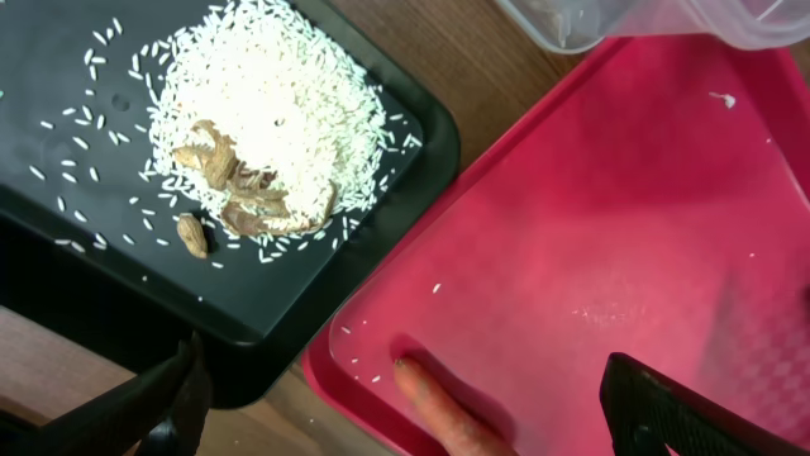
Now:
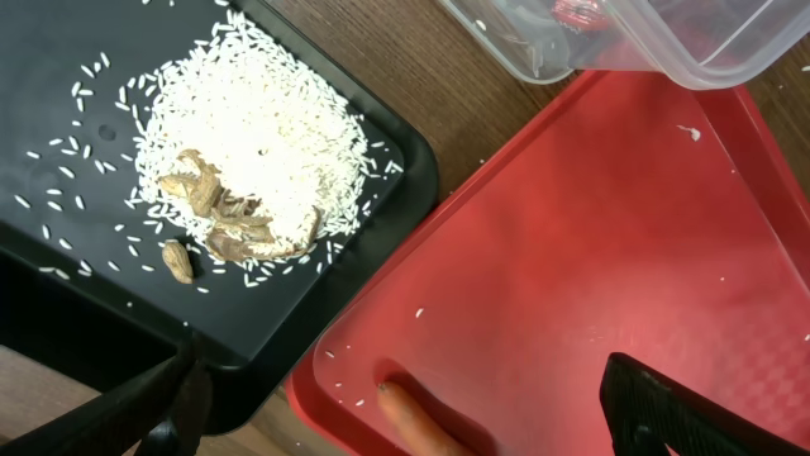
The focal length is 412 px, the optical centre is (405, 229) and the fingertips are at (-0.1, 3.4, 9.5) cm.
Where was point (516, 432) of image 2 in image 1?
[534, 410]
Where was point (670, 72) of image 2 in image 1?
[723, 31]
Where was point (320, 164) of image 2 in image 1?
[337, 136]
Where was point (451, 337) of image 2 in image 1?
[468, 313]
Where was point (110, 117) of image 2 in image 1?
[123, 86]
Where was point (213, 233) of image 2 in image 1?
[228, 207]
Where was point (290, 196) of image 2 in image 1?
[306, 170]
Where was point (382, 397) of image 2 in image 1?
[399, 373]
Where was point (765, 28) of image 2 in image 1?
out of view
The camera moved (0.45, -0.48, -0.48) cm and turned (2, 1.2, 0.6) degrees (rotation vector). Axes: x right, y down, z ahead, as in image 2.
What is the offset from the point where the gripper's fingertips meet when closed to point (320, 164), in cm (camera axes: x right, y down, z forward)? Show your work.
Same point in image 1: (337, 136)
Lens distortion: small, but the point shifts too little to triangulate reliably
Estimated depth ≈ 20.3 cm
Right of the camera = (x - centre x) × depth / focal length = (320 - 405) × 20.3 / 412 = -4.2 cm
Down from the camera = (y - centre y) × depth / focal length = (164 - 229) × 20.3 / 412 = -3.2 cm
From the fingertips = (right, down, depth) - fingertips = (-4.2, -3.2, 20.3) - (-0.1, 3.4, 9.5) = (-4.1, -6.6, 10.8) cm
Between the fingers? no
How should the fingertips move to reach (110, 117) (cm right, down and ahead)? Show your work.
Same point in image 1: (123, 86)
Lens distortion: small
Without the rotation = (123, 86) rotated by (-2, -1.2, -0.6) degrees = (112, 103)
Parallax in y = 103 - 117 = -14 px
Pixels from centre = 103 - 229 = -126 px
Depth = (focal length × move down - pixels from centre × move ahead) / parallax = (412 × (-0.48) - (-126) × (-0.48)) / (-14) = (-197.76 - 60.48) / (-14) = -258.24 / (-14) = 18.4 cm
Right of the camera ≈ -13.4 cm
Down from the camera ≈ -5.1 cm
From the fingertips = (right, down, depth) - fingertips = (-13.4, -5.1, 18.4) - (-0.1, 3.4, 9.5) = (-13.3, -8.5, 8.9) cm
Between the fingers? no
